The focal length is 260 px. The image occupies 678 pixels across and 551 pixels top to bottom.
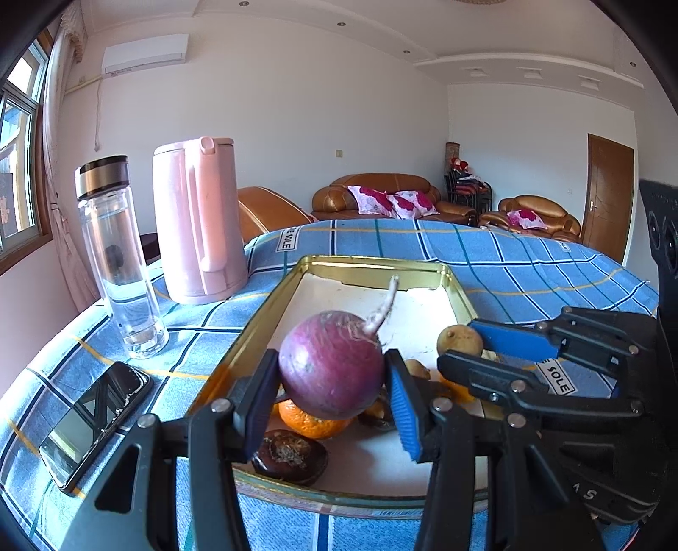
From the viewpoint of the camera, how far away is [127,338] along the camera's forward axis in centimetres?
21.5

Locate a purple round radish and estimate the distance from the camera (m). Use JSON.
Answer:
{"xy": [331, 365], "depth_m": 0.093}

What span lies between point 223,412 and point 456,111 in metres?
5.087

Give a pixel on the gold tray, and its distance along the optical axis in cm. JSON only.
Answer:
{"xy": [373, 265], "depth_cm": 33.6}

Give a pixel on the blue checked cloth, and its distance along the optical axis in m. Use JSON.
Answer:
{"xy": [530, 263], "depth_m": 0.388}

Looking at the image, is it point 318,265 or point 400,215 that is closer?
point 318,265

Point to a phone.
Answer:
[93, 420]

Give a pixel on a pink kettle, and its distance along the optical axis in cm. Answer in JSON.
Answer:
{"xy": [197, 221], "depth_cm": 26.6}

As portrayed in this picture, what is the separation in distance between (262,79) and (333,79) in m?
0.868

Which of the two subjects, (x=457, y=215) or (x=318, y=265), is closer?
(x=318, y=265)

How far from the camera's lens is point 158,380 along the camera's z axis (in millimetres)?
197

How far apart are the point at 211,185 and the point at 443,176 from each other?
4.590 metres

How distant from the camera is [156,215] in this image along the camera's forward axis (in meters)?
0.292

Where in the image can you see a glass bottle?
[119, 259]

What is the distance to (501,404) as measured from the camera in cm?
8.7

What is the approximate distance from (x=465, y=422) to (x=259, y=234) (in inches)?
48.84

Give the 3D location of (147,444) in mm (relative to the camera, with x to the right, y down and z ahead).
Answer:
(-54, 45, 51)

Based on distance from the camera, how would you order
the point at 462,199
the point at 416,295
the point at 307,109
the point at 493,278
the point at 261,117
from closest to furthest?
1. the point at 416,295
2. the point at 493,278
3. the point at 261,117
4. the point at 307,109
5. the point at 462,199

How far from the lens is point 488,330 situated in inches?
4.95

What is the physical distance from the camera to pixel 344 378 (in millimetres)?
92

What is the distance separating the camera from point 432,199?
3252mm

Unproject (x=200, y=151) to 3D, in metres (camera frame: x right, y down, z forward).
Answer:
(-0.136, -0.144, 0.216)

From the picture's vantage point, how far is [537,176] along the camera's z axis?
2728 millimetres
